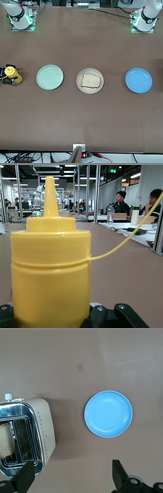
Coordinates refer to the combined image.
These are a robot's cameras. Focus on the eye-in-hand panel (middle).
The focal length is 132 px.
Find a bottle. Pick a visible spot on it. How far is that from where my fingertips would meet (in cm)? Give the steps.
Where the fingertips would meet: pixel (57, 294), depth ≈ 16.4 cm
Bottle: pixel (51, 277), depth ≈ 8.1 cm
Forward = object depth − fingertip depth = 8.1 − 16.4 = -8.3 cm
Right of the fingertips ≈ 0.2 cm
Down from the fingertips ≈ -4.1 cm
Distance = √(forward² + right² + down²) = √((-8.3)² + 0.2² + (-4.1)²) = 9.3 cm
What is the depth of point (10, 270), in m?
0.447
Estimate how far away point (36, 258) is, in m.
0.080
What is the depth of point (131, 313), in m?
0.095
